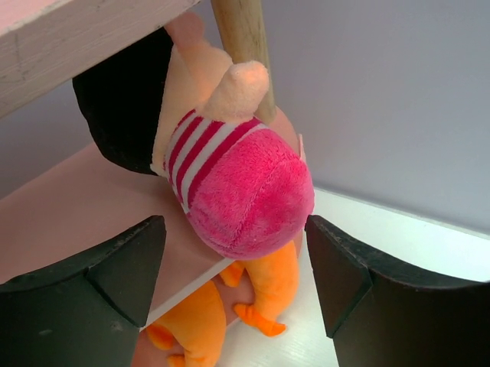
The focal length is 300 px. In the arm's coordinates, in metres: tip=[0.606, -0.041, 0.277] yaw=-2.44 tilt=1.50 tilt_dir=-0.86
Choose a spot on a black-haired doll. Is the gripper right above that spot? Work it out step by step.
Black-haired doll: pixel (237, 183)
Where the gripper would land: (235, 220)
Error right in the picture ≈ 0.005 m
Error up in the picture ≈ 0.008 m
Picture right, in the arm's axes = (cos(yaw), sin(yaw)) = (cos(-2.44), sin(-2.44)) = (-0.764, -0.645)
Picture up, in the arm's axes = (-sin(yaw), cos(yaw)) = (0.645, -0.764)
Move = error right × picture right + error up × picture up = 0.005 × (-0.764, -0.645) + 0.008 × (0.645, -0.764) = (0.001, -0.009) m
Goal = tip + move = (0.606, -0.041) + (0.001, -0.009) = (0.607, -0.050) m
Length of the move = √(0.001² + (-0.009)²) = 0.009 m
Lined up (within 0.02 m)? 0.009 < 0.02, so yes
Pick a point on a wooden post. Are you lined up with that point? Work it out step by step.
Wooden post: pixel (241, 34)
Where the gripper would land: (235, 220)
Error right in the picture ≈ 0.010 m
Error up in the picture ≈ 0.100 m
Picture right, in the arm's axes = (cos(yaw), sin(yaw)) = (cos(-2.44), sin(-2.44)) = (-0.764, -0.645)
Picture up, in the arm's axes = (-sin(yaw), cos(yaw)) = (0.645, -0.764)
Move = error right × picture right + error up × picture up = 0.010 × (-0.764, -0.645) + 0.100 × (0.645, -0.764) = (0.057, -0.083) m
Goal = tip + move = (0.606, -0.041) + (0.057, -0.083) = (0.663, -0.124) m
Length of the move = √(0.057² + (-0.083)²) = 0.101 m
Lined up (within 0.02 m)? 0.101 ≥ 0.02, so no
